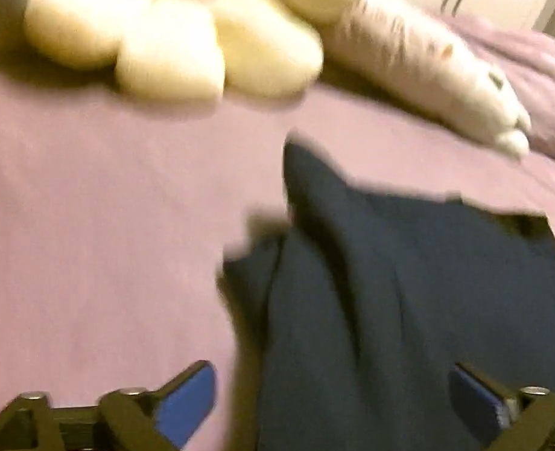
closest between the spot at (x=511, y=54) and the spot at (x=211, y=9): The spot at (x=211, y=9)
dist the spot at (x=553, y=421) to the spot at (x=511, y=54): 95.2 cm
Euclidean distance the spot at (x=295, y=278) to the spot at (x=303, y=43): 42.3 cm
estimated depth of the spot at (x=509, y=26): 187.8 cm
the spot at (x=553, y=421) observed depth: 7.3 cm
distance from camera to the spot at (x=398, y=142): 61.8 cm
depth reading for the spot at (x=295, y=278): 28.5 cm
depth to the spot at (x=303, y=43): 59.5 cm
